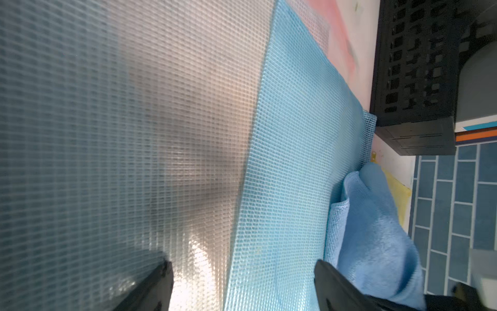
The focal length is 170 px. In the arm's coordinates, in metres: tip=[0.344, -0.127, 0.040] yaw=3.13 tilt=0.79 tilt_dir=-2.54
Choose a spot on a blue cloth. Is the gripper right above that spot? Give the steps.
Blue cloth: at (370, 249)
Where the gripper would land: (221, 245)
Error right in the picture ~ 0.148 m
Error up in the picture ~ -0.034 m
Picture right, in the arm's axes = (cos(yaw), sin(yaw)) = (cos(3.13), sin(3.13)) = (-1.000, 0.012)
Picture up, in the arm's axes = (-sin(yaw), cos(yaw)) = (-0.012, -1.000)
Move = error right * picture right + error up * picture up = 0.148 * (-1.000, 0.012) + (-0.034) * (-0.012, -1.000) = (-0.148, 0.036) m
Goal = tip + move = (0.344, -0.127) + (-0.148, 0.036) = (0.196, -0.091) m
Distance to move = sqrt((-0.148)**2 + 0.036**2) = 0.152 m
Lined up (within 0.02 m)? 0.152 >= 0.02, so no
